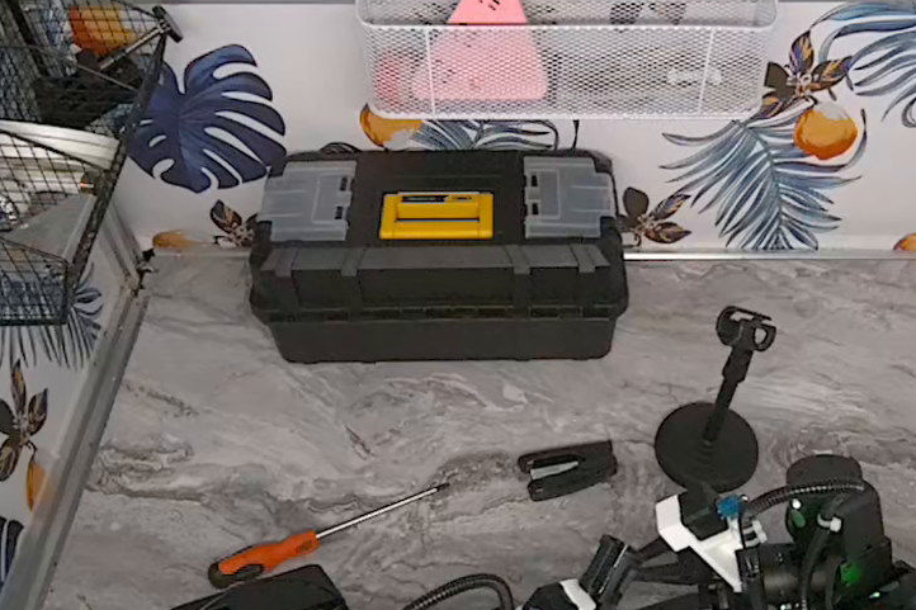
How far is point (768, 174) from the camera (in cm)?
117.5
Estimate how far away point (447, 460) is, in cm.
104.1
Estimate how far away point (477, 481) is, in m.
1.024
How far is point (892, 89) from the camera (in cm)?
107.6
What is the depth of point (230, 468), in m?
1.036
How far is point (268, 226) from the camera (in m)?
1.021
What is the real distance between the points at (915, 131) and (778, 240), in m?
0.224
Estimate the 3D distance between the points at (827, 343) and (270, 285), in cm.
65.7
